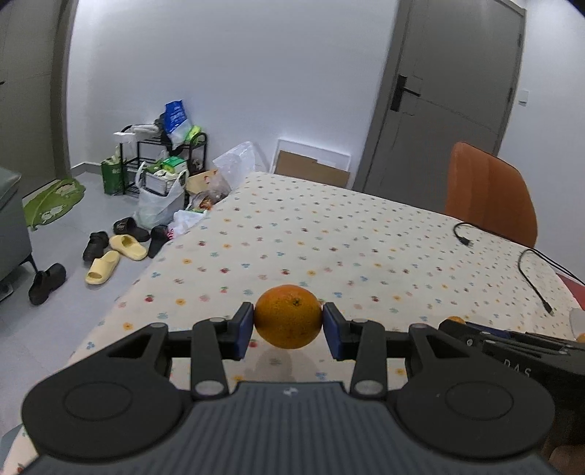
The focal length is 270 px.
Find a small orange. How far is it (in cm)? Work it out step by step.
Pixel: (287, 312)
Endpoints: (287, 284), (287, 349)
Apparent span = 349 − 284 = 65 px
True span ≈ 3.5 cm
Distance = focal length × true span ÷ apparent span = 270 × 3.5 ÷ 65 = 14.5 cm
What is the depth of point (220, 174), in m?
1.64
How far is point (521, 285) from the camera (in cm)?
31.6
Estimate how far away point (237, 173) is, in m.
1.48
